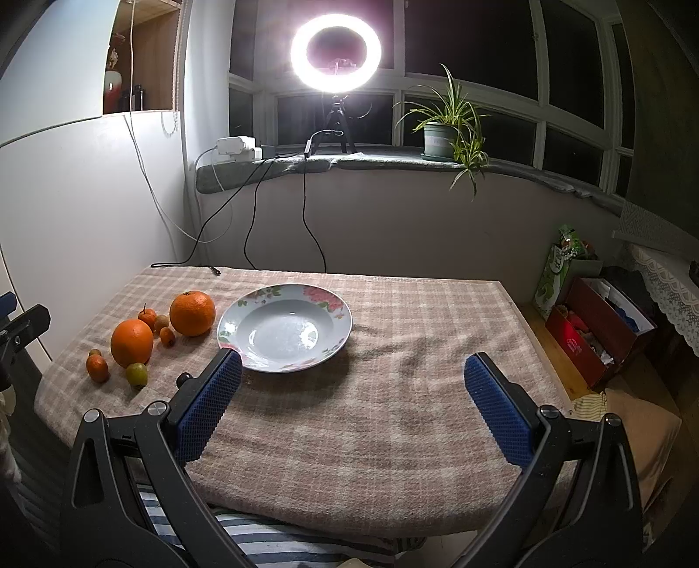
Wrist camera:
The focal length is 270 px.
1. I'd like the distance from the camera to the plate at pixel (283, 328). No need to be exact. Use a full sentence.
The scene depth at the plate at pixel (283, 328) is 366 mm.
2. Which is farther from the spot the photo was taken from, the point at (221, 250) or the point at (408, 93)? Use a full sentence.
Measured from the camera, the farther of the point at (221, 250) and the point at (408, 93) is the point at (408, 93).
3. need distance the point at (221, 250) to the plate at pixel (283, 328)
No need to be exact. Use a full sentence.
distance from the point at (221, 250) to the plate at pixel (283, 328) is roughly 561 mm
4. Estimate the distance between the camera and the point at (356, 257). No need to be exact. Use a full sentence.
The point at (356, 257) lies at roughly 787 mm from the camera.
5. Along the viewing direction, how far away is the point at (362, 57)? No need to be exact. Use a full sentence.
In camera coordinates, the point at (362, 57) has a depth of 631 mm.
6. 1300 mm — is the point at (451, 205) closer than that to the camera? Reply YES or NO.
YES
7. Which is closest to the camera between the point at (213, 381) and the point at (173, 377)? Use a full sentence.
In this photo, of the point at (213, 381) and the point at (173, 377), the one closer to the camera is the point at (213, 381).
